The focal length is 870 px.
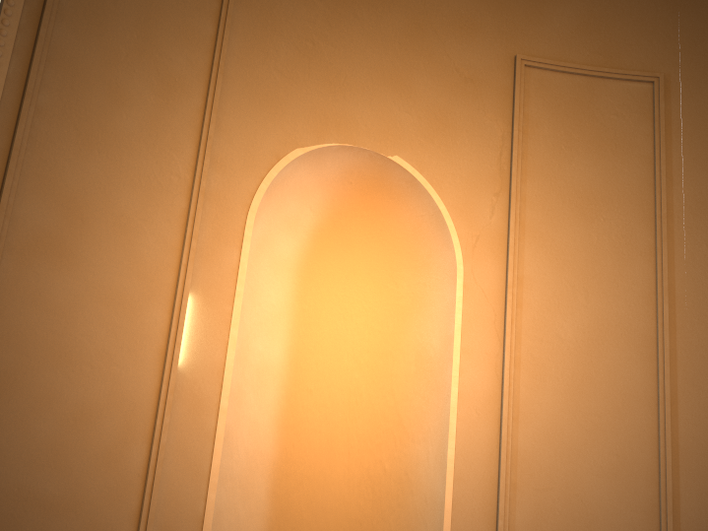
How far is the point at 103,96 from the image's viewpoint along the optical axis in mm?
3149

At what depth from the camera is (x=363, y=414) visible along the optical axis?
3.77m

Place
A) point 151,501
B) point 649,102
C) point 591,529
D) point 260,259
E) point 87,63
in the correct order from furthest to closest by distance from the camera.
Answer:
point 649,102 → point 260,259 → point 591,529 → point 87,63 → point 151,501

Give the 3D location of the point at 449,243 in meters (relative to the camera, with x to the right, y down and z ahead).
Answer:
(0.41, -0.09, 3.74)

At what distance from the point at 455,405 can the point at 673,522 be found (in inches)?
38.8

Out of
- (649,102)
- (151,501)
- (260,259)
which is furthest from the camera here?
(649,102)

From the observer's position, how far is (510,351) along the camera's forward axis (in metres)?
3.60

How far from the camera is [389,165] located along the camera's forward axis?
3795 mm

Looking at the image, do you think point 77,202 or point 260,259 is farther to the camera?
point 260,259

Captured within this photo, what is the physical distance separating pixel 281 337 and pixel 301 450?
494 mm

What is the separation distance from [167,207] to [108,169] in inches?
9.7

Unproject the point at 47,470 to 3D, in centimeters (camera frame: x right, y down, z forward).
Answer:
(-96, 64, 272)

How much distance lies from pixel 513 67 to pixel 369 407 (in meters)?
1.70

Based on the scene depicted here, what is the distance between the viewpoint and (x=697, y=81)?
412 centimetres

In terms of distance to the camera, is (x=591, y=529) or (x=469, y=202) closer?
(x=591, y=529)

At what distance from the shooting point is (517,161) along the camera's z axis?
3.90 m

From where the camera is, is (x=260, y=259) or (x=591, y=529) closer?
(x=591, y=529)

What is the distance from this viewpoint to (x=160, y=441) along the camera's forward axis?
2.95m

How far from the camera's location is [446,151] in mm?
3855

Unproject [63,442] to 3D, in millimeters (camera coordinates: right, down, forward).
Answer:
(-927, 566, 2775)

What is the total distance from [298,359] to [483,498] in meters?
1.00

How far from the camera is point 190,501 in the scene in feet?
9.75

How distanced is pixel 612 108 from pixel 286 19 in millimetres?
1555
